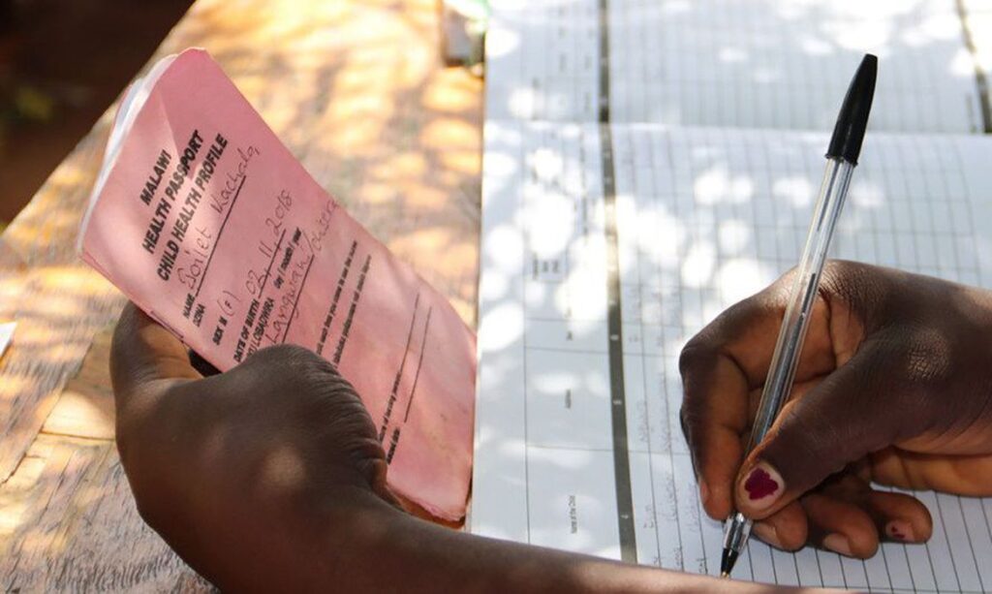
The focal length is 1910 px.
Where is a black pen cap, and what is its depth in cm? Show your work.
Location: (854, 113)
Endpoints: (841, 158), (871, 54)
Span in pixels = sqrt((871 - 841)**2 + (158 - 54)**2) = 108 px
Actual span ~ 2.4 cm
Distance = focal length * actual span / span in pixels = 1910 * 2.4 / 108 = 42.4 cm
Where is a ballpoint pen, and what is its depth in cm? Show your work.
Location: (808, 276)
Endpoints: (725, 574), (871, 57)
Span in pixels = sqrt((871 - 725)**2 + (574 - 57)**2) = 537 px
Actual span ~ 12.3 cm
Distance = focal length * actual span / span in pixels = 1910 * 12.3 / 537 = 43.7 cm
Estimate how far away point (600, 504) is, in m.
0.446
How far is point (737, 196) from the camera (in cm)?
54.0
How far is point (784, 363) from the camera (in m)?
0.442
